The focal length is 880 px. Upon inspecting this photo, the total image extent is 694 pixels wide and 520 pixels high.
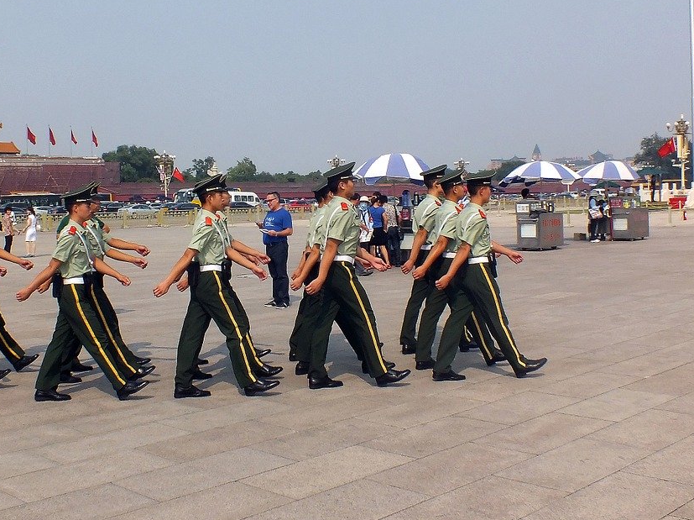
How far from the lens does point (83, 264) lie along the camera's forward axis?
612 cm

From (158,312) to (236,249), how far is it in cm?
465

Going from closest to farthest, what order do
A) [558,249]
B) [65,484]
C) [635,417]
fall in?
[65,484] → [635,417] → [558,249]

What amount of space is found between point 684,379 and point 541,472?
8.53ft

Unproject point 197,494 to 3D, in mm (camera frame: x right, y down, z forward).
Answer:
(-714, 1116, 4228)

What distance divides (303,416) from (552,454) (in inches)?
63.2

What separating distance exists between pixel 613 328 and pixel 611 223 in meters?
13.7

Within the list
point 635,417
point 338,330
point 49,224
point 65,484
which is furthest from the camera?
point 49,224

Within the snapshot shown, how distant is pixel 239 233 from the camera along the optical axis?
2981 cm

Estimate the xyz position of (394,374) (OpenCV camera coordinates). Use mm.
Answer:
(347, 840, 6633)

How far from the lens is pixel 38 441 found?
514 centimetres

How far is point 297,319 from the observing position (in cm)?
712

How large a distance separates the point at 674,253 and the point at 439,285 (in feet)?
42.2

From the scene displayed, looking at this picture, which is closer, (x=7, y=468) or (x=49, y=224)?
(x=7, y=468)

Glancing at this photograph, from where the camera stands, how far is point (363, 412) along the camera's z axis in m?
5.80

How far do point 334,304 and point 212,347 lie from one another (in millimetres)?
2295

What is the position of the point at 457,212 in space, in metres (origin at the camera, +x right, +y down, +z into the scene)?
(0.88, -0.38, 7.15)

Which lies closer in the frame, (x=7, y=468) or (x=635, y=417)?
(x=7, y=468)

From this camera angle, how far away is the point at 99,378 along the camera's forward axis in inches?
275

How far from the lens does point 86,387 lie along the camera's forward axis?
6633mm

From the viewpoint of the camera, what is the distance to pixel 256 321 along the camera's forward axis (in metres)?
9.92

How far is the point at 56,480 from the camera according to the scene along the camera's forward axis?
442cm

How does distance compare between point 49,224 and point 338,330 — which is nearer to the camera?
point 338,330
